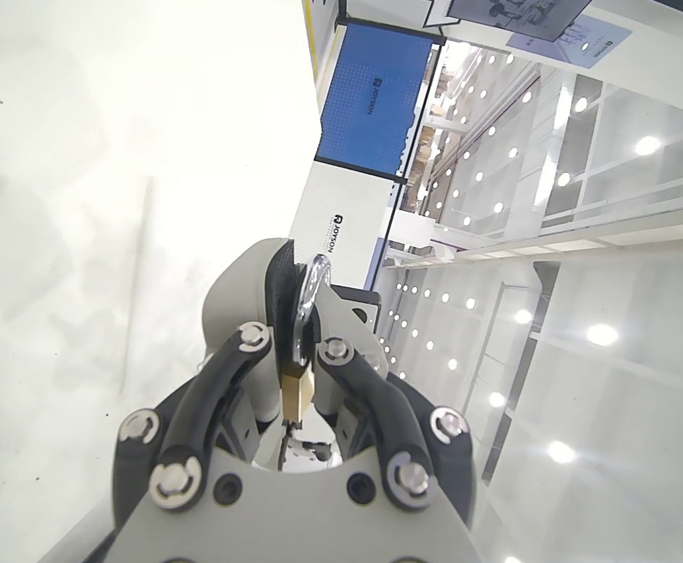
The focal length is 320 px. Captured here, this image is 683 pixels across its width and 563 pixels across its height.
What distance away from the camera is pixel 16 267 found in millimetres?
130

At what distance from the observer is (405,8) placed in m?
2.785

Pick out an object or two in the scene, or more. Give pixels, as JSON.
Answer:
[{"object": "silver shackle", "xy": [312, 288]}]

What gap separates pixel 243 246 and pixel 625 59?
3925 millimetres

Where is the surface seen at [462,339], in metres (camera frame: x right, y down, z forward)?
(2.355, 1.131, 6.490)

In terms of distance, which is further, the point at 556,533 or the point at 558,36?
the point at 556,533

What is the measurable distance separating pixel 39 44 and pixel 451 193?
772.0 centimetres

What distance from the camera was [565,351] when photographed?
15.308 feet

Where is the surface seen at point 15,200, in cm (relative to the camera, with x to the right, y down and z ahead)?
(-14.6, -3.6, 11.9)

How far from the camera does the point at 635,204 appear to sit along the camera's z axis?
4007 millimetres

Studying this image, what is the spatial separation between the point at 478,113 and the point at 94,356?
7.712 m

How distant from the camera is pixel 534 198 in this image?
527.7cm

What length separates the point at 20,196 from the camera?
120 mm

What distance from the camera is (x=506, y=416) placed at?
5.467m

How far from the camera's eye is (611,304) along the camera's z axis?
4258mm

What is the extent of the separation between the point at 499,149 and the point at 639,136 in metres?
2.393

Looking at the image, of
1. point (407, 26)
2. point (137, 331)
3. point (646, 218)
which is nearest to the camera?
point (137, 331)

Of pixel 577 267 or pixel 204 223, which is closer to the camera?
pixel 204 223
